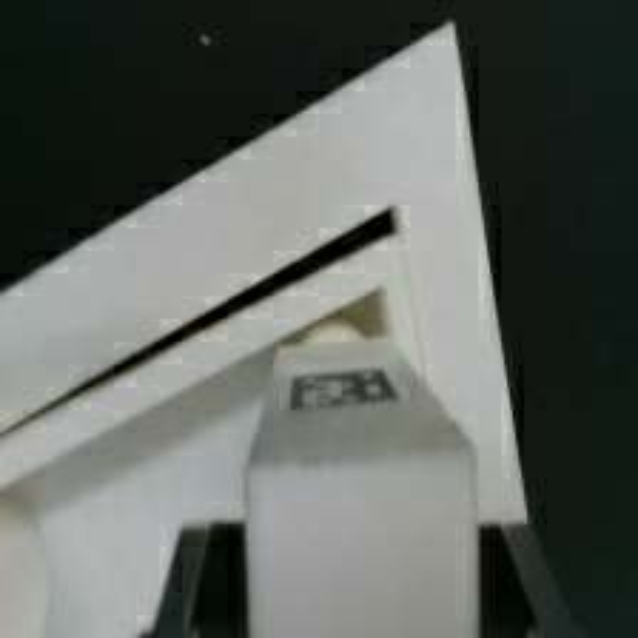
Of pixel 494,223 and pixel 297,479, nearest the camera position is pixel 297,479.
Of pixel 89,300 and pixel 348,573, nearest the camera position is pixel 348,573.
Of pixel 491,146 and pixel 383,180, nearest the camera position is pixel 383,180.
The range from the camera to pixel 440,365 is 12 centimeters.
